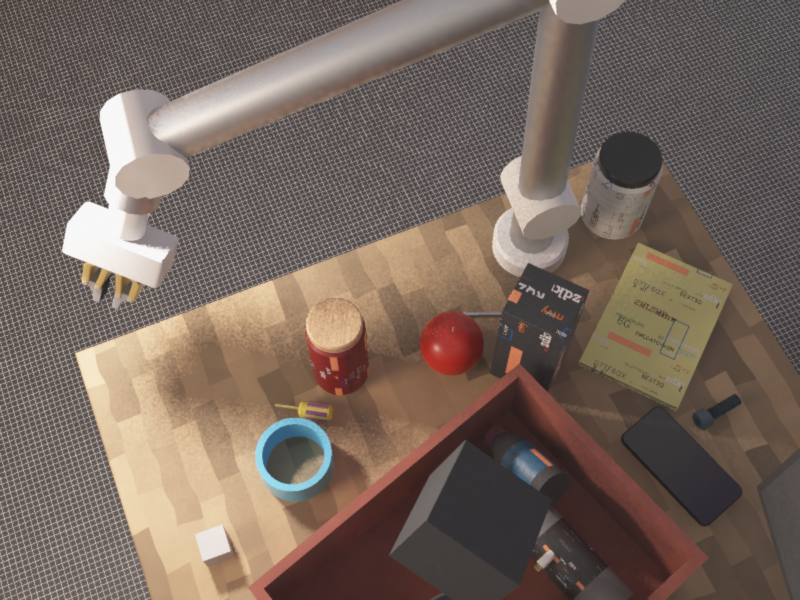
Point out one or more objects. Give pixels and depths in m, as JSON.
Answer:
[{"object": "box", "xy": [472, 527], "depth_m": 1.054}, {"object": "screwdriver", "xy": [312, 410], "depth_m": 1.313}]

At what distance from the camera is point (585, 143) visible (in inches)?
100.42

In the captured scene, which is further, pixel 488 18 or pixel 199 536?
pixel 199 536

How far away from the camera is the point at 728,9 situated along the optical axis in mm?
2732

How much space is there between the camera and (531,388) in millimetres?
1218

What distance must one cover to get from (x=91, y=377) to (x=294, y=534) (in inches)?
13.46

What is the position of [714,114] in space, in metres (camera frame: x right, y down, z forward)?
(0.781, -0.460, 2.586)

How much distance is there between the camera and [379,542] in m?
1.26

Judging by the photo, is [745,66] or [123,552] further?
[745,66]

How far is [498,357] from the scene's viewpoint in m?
1.30

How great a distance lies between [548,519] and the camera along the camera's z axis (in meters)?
1.21

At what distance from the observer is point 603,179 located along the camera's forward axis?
133.6cm

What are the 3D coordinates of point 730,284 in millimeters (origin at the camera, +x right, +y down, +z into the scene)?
(443, -21, 1398)

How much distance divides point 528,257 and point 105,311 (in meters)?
1.28

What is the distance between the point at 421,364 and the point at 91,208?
461 millimetres

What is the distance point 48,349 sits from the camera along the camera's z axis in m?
2.32

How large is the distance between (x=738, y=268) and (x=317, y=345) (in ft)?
4.85

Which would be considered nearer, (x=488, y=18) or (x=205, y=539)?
(x=488, y=18)
